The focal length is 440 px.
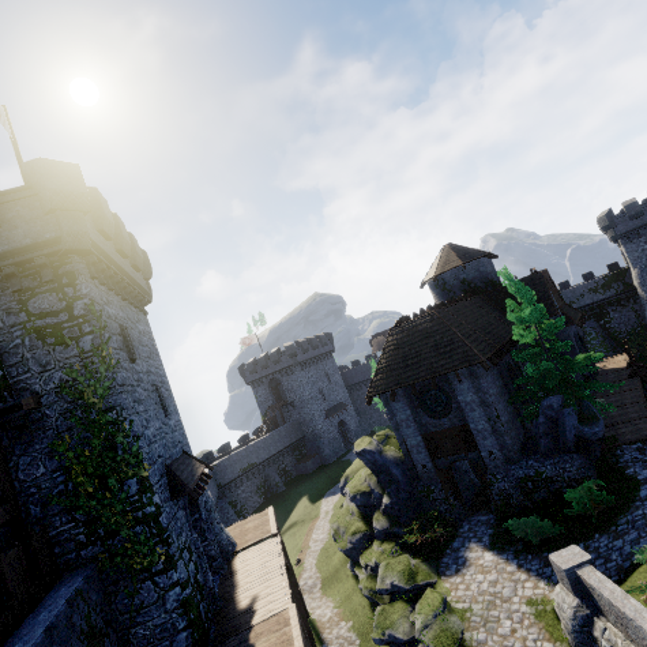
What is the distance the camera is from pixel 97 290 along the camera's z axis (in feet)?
53.3

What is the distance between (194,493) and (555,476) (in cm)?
1600

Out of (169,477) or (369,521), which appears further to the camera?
(369,521)

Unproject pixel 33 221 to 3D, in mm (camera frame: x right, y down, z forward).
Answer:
(-9833, -3487, 14687)

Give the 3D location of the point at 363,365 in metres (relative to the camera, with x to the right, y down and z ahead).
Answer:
(6.56, 6.83, 72.15)

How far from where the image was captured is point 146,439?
1594 centimetres

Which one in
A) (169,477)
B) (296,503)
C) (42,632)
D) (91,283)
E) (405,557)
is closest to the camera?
(42,632)

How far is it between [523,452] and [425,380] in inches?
233

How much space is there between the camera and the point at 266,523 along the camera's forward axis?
24613 mm

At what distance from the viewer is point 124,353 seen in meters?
17.0

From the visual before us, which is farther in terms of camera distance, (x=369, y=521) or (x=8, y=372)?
(x=369, y=521)

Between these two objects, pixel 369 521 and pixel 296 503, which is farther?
pixel 296 503

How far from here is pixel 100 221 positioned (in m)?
17.2

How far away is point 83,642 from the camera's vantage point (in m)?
11.4

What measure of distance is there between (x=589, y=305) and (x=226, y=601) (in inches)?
2091

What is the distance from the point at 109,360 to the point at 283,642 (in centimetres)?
1024

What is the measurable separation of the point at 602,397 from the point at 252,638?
25327 millimetres

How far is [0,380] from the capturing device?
46.3 feet

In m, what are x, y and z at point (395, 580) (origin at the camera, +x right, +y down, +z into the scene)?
(3.30, 11.66, 20.40)

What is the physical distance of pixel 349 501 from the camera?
1125 inches

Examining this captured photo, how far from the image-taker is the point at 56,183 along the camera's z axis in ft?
48.1

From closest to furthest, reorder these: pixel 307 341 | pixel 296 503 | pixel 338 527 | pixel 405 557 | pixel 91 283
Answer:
pixel 91 283
pixel 405 557
pixel 338 527
pixel 296 503
pixel 307 341

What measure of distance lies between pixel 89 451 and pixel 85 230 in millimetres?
7505
